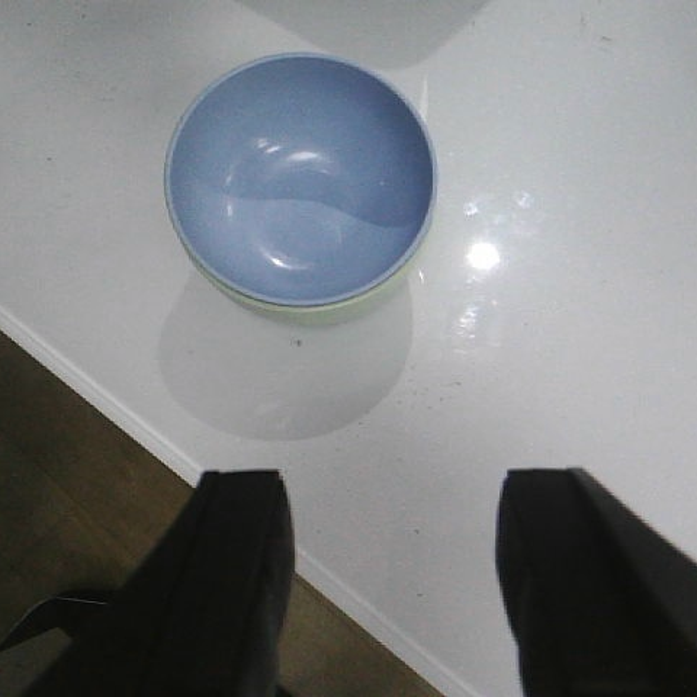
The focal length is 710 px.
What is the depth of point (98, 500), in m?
1.109
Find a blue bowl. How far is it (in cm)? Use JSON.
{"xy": [299, 163], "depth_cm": 41.9}
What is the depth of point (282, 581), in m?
0.106
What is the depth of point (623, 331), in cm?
40.3
